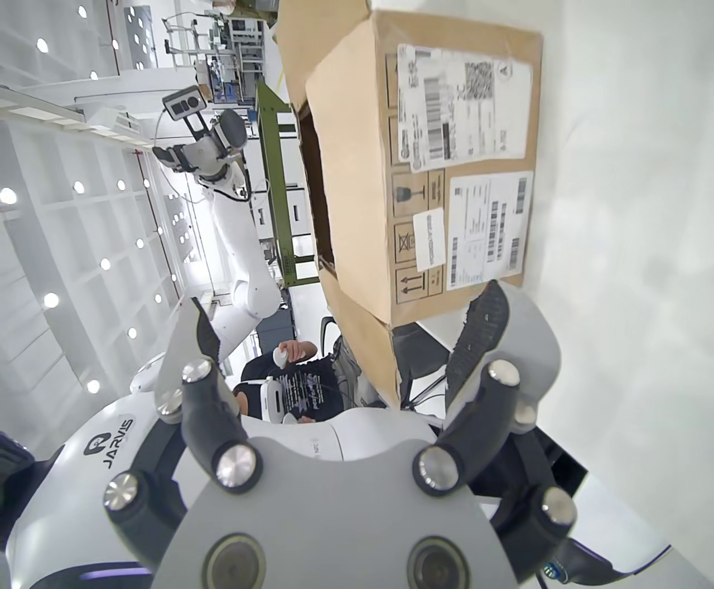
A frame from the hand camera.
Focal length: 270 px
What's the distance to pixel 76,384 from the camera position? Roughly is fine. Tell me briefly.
Pixel 76,384 lies at roughly 384 cm from the camera.
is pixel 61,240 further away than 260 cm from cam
Yes
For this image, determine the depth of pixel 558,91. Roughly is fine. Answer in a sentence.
The estimated depth of pixel 558,91 from the camera is 20 cm.
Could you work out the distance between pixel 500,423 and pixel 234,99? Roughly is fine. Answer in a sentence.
Measured point to point, pixel 500,423 and pixel 234,99 are 666 cm apart.
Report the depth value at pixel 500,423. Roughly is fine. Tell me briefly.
The camera is separated from pixel 500,423 by 6 cm.
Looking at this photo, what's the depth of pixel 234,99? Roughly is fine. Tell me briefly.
The scene depth at pixel 234,99 is 512 cm.
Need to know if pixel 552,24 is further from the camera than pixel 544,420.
No
